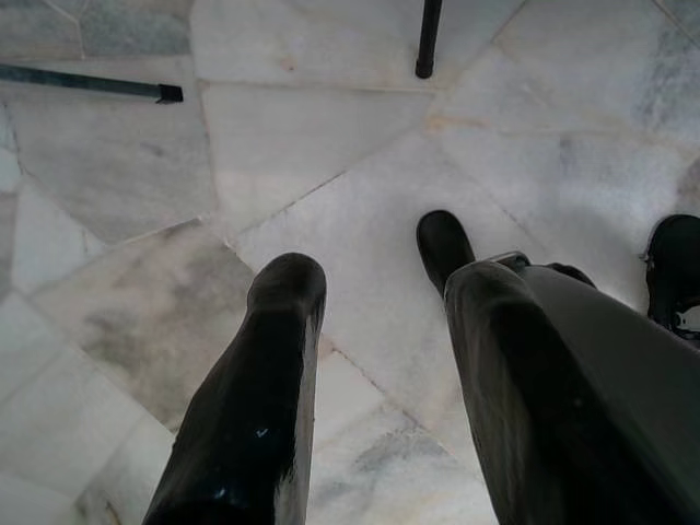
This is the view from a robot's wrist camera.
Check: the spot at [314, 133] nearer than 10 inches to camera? No
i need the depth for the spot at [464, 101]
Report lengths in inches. Approximately 24.2 inches
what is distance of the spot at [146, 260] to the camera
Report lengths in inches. Approximately 27.2 inches
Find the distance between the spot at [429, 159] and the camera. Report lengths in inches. Approximately 24.8 inches
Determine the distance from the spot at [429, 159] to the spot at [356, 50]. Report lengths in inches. Approximately 7.2 inches
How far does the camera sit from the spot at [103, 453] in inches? Approximately 30.1 inches
